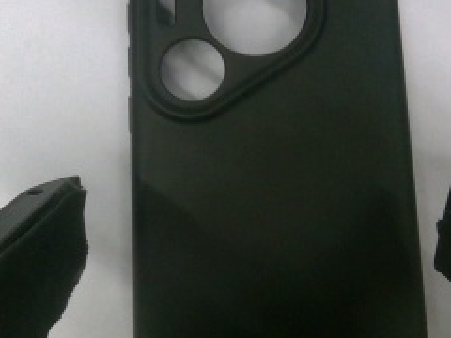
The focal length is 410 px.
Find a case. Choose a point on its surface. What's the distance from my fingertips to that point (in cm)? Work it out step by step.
Where the fingertips would meet: at (251, 199), depth ≈ 11.2 cm
Case: at (273, 233), depth ≈ 10.7 cm
Forward = object depth − fingertip depth = 10.7 − 11.2 = -0.5 cm
Right of the fingertips ≈ 0.5 cm
Down from the fingertips ≈ 0.9 cm
Straight-line distance = √(forward² + right² + down²) = √((-0.5)² + 0.5² + 0.9²) = 1.1 cm
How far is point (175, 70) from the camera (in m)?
0.118
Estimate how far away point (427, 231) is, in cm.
11.7
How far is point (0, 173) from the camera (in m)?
0.119
